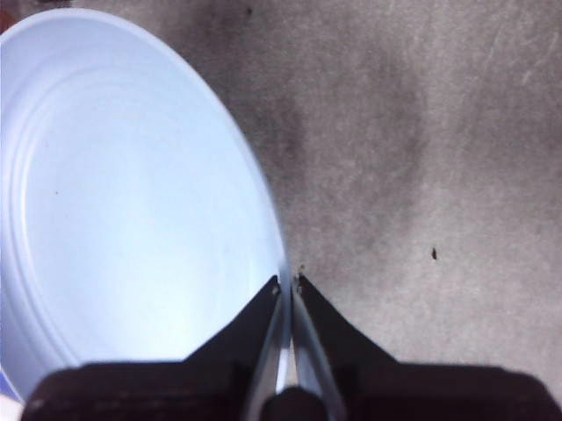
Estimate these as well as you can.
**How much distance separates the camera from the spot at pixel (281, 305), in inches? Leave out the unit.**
4.4

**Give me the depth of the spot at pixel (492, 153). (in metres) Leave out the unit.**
0.184

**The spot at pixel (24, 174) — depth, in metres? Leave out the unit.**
0.199

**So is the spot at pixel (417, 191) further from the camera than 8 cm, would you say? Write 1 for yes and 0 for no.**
1

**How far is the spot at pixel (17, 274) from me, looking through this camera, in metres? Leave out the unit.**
0.208

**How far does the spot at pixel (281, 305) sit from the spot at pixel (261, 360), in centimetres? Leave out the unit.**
3.0

